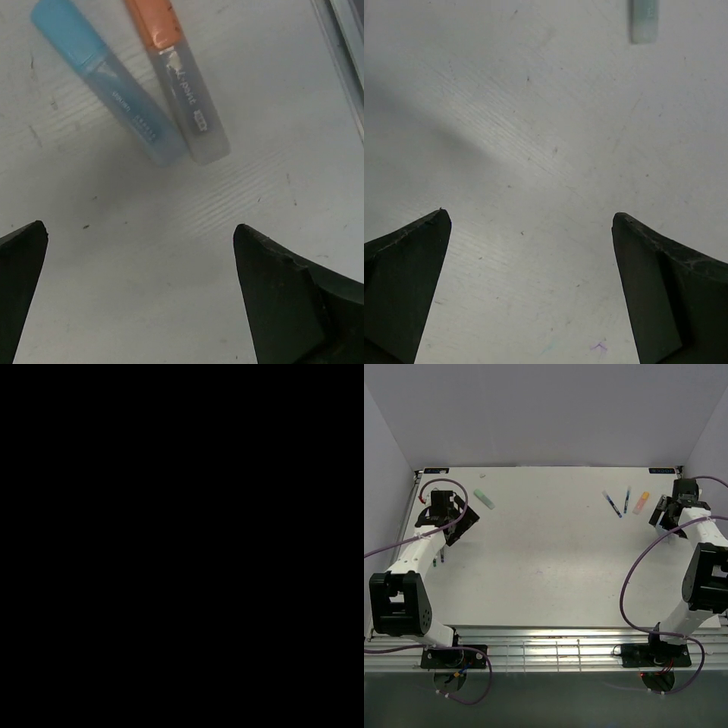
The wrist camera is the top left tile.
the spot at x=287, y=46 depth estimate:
0.217 m
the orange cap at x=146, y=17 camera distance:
0.190 m
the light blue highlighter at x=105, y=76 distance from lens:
0.195 m
